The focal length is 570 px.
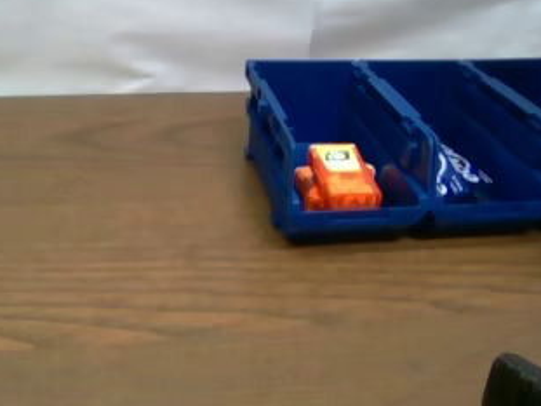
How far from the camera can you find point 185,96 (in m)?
0.605

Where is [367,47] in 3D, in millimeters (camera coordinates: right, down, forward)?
(105, -171, 631)

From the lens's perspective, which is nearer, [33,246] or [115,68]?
[33,246]

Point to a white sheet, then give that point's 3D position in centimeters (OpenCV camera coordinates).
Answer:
(6, 2), at (-25.9, -19.7, 51.8)

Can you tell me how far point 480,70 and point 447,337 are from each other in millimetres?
282

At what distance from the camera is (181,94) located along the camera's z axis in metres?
0.610

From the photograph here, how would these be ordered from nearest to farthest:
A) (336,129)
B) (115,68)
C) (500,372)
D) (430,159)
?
1. (500,372)
2. (430,159)
3. (336,129)
4. (115,68)

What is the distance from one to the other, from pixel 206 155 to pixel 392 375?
257 mm

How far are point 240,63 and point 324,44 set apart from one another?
0.304 ft

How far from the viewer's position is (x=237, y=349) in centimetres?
32.2

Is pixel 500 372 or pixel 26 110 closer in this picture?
pixel 500 372

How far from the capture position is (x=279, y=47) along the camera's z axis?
0.606m

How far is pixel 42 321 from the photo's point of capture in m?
0.321

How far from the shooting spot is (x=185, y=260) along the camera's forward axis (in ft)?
1.247

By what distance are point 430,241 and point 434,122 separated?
15.6 cm

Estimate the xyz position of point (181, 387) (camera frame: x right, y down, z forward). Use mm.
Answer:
(-47, 96, 296)

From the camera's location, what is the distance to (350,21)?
0.608m

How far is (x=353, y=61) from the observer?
19.40 inches
